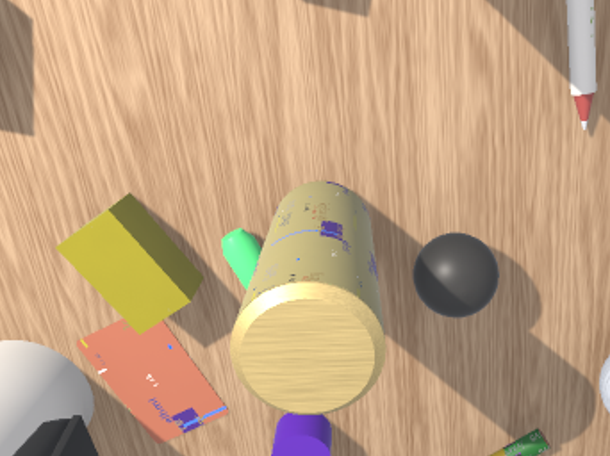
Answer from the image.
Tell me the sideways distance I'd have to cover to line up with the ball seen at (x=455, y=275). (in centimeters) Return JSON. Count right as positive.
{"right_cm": 4}
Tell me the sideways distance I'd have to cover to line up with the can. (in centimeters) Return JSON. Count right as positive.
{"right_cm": -2}
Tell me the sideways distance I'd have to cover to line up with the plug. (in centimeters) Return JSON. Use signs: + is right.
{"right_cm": -7}
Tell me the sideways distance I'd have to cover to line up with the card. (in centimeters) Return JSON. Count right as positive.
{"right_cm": -13}
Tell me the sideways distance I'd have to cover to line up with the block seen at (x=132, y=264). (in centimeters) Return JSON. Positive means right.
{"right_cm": -12}
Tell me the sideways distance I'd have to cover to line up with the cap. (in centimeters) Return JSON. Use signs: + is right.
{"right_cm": -4}
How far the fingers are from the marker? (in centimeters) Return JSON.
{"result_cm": 24}
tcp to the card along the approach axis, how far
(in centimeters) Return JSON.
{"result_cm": 17}
